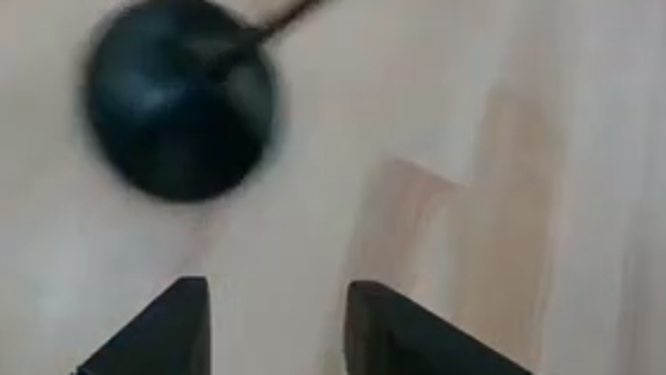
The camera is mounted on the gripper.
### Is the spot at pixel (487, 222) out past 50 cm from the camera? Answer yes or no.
no

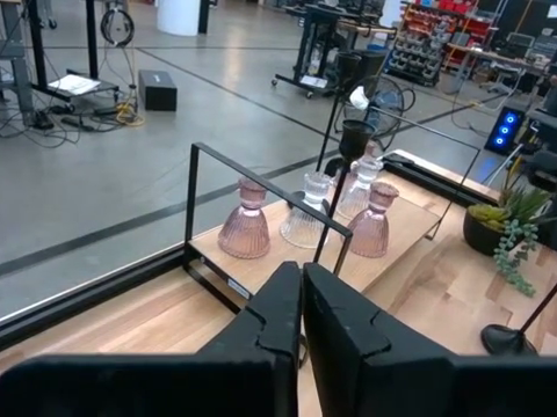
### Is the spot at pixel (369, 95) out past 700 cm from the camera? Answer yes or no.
no

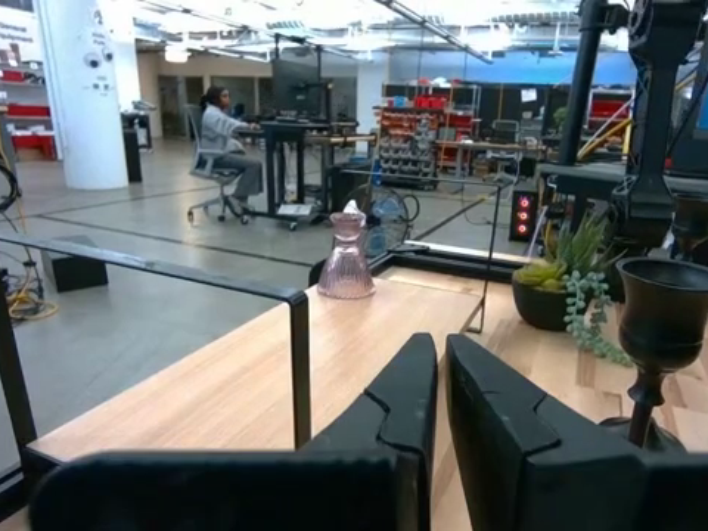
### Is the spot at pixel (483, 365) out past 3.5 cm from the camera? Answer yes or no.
yes

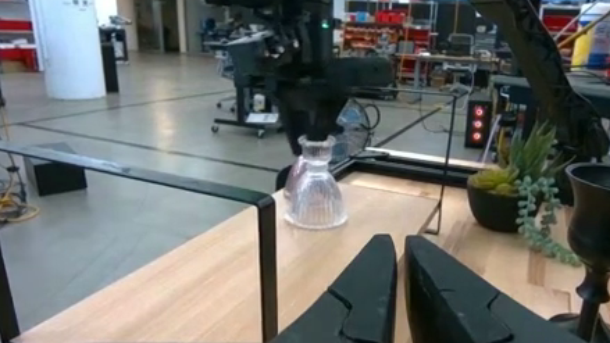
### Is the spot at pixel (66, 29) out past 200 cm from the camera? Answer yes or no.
yes

